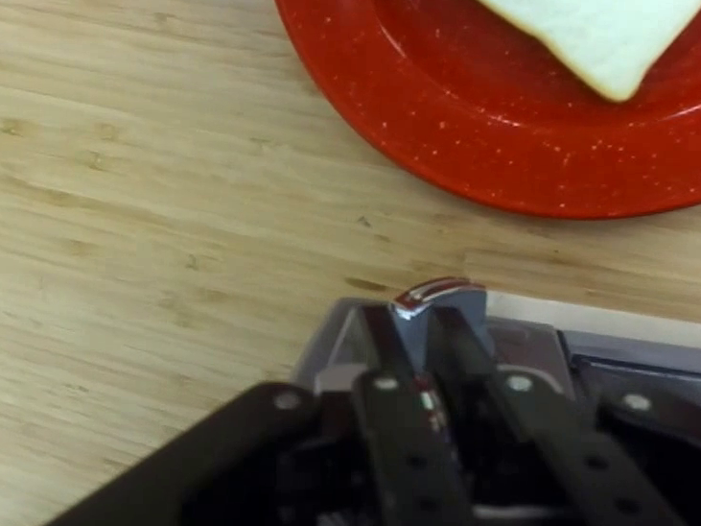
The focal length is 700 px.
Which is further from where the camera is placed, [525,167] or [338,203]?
[338,203]

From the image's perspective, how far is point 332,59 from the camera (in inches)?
11.37

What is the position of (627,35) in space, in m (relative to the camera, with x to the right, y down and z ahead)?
(0.099, -0.082, 0.263)

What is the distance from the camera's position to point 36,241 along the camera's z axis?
0.356 metres

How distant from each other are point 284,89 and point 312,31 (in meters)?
0.034

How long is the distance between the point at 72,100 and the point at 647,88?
254mm

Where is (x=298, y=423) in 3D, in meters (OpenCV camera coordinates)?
(-0.009, 0.026, 0.115)

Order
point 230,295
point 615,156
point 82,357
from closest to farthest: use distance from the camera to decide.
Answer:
point 615,156 < point 230,295 < point 82,357

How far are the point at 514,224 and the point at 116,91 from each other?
193mm

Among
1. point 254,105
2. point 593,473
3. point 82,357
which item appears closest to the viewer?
point 593,473

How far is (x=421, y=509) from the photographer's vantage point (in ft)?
0.291

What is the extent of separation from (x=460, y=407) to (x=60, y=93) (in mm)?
273

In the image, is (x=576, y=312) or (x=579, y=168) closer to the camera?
(x=576, y=312)

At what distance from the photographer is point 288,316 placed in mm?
340

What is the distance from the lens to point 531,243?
31.0 cm

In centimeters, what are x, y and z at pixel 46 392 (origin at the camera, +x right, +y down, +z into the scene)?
(-16.9, 7.2, 37.8)

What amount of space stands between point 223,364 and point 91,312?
77mm

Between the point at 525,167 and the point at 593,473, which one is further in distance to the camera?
the point at 525,167

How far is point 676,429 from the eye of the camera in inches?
4.65

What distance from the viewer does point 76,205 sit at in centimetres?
34.6

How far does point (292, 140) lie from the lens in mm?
318

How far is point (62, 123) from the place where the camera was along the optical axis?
33.6 cm

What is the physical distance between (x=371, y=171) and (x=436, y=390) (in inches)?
6.54
